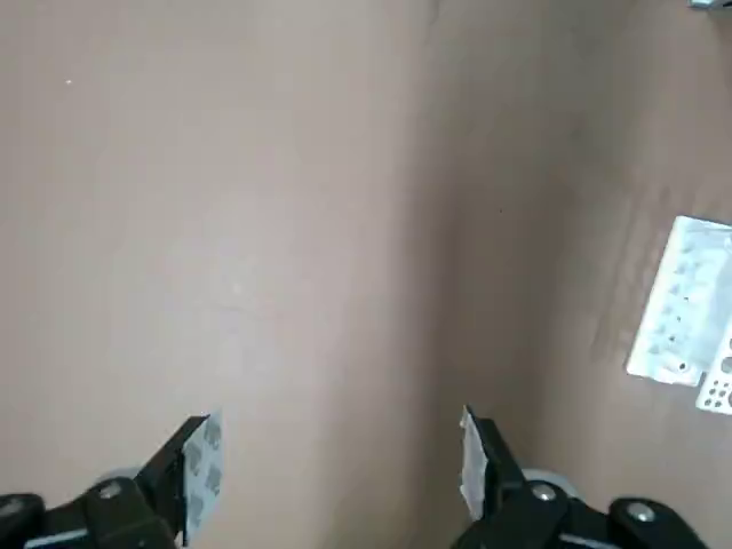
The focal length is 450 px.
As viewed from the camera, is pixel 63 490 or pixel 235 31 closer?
pixel 235 31

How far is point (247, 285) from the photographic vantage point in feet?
1.85

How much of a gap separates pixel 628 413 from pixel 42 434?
0.80 m

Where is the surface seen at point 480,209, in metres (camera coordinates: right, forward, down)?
(0.142, 0.559, -0.089)

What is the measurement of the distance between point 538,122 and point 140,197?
19.50 inches

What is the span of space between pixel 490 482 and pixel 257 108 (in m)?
0.51

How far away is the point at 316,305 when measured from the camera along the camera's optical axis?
0.57m

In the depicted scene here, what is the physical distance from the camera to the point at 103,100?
0.52 meters

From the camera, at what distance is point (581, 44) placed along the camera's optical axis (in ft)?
1.73

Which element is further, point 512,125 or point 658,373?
point 658,373

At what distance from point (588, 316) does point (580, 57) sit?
32.4cm

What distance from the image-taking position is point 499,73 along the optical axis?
0.53 m

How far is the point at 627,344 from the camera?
60.1cm

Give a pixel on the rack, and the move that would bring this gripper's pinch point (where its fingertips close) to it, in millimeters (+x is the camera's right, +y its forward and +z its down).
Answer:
[687, 304], offset (440, 437, -18)

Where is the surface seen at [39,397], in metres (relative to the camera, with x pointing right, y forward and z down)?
(-0.434, 0.581, 0.154)

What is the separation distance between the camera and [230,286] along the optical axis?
564 millimetres

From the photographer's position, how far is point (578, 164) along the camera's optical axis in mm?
553

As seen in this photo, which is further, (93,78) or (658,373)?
(658,373)
